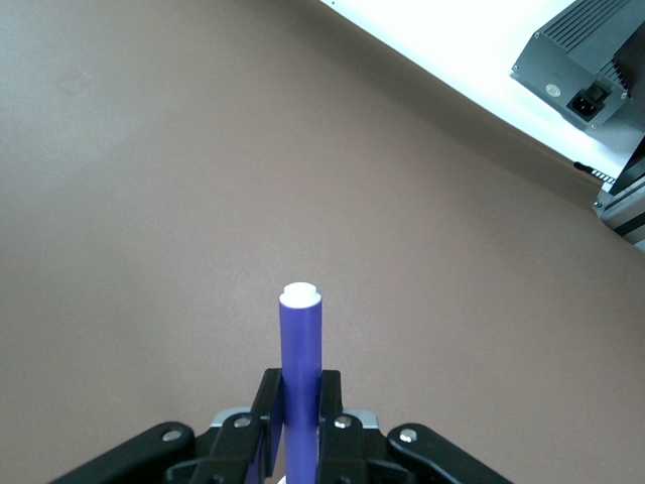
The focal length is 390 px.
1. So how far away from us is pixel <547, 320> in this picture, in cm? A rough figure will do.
33 centimeters.
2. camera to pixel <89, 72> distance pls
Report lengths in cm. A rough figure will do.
41 centimeters.
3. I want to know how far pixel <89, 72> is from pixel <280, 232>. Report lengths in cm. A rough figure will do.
28 centimeters.
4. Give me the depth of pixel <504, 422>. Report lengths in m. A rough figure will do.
0.30 meters.
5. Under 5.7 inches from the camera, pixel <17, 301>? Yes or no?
No.
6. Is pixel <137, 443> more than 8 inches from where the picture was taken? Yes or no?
No.
